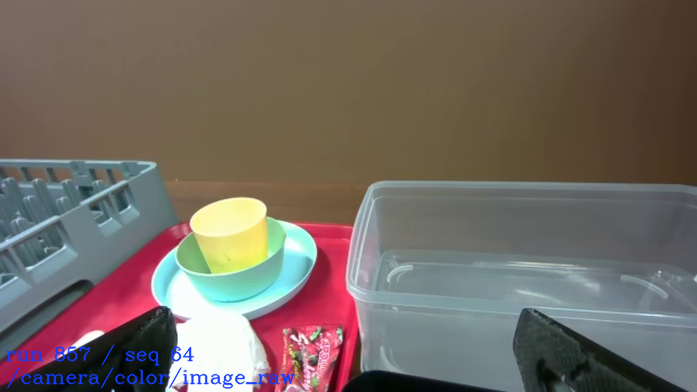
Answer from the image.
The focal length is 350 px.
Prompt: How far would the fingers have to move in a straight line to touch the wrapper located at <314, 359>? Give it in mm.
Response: 224

